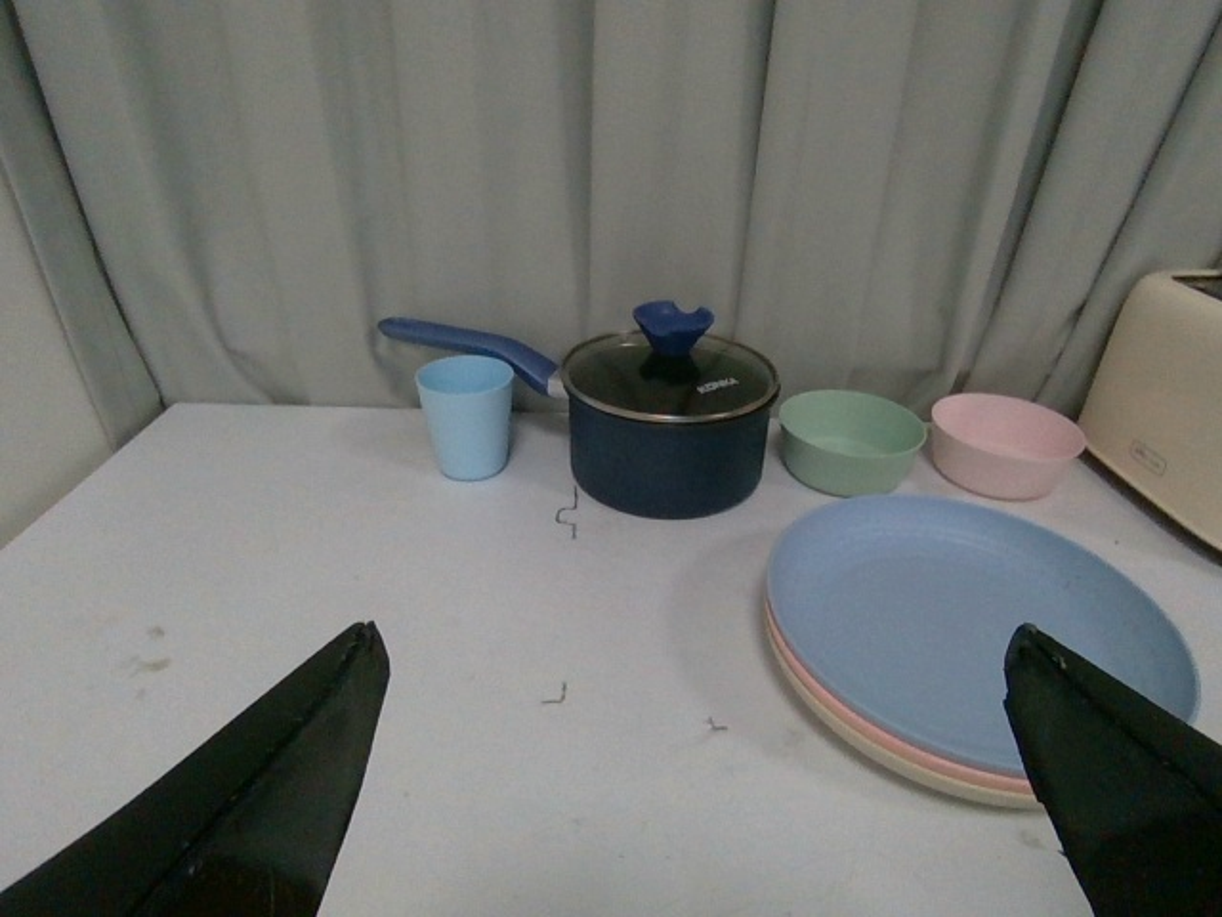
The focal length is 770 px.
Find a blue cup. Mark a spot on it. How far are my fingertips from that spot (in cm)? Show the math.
Where the fingertips would meet: pixel (677, 630), depth ≈ 10.2 cm
Blue cup: pixel (464, 390), depth ≈ 63.4 cm
Ahead = object depth - fingertip depth = 63.4 - 10.2 = 53.2 cm
Right of the fingertips ≈ -13.0 cm
Down from the fingertips ≈ -8.7 cm
Distance = √(ahead² + right² + down²) = √(53.2² + (-13.0)² + (-8.7)²) = 55.5 cm
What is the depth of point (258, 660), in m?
0.45
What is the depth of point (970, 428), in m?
0.68
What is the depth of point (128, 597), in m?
0.50
